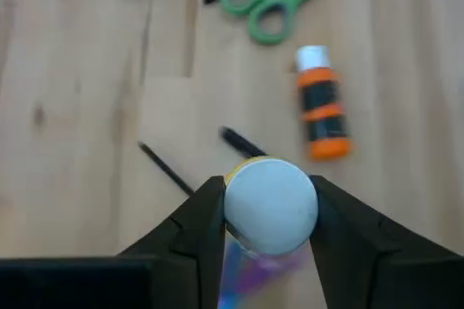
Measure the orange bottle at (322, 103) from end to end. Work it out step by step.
Actual span ≈ 10.0 cm
Opposite edges: (314, 46), (331, 158)
Apparent span = √((331 - 314)² + (158 - 46)²) = 113 px
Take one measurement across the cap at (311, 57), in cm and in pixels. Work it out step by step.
Actual span ≈ 2.7 cm
Opposite edges: (297, 60), (328, 55)
Apparent span = √((328 - 297)² + (60 - 55)²) = 31 px
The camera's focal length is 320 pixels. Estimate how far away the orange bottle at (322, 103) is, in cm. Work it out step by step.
Depth = focal length × actual span / apparent span = 320 × 10.0 / 113 = 28.3 cm
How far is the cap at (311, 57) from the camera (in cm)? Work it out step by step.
Depth = focal length × actual span / apparent span = 320 × 2.7 / 31 = 27.9 cm
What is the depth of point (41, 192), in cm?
25.6
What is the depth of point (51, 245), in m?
0.248
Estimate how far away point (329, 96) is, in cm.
26.9
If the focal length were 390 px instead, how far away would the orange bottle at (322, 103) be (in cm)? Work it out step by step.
Depth = focal length × actual span / apparent span = 390 × 10.0 / 113 = 34.5 cm
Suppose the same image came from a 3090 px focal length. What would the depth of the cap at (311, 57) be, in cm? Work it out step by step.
Depth = focal length × actual span / apparent span = 3090 × 2.7 / 31 = 269.1 cm
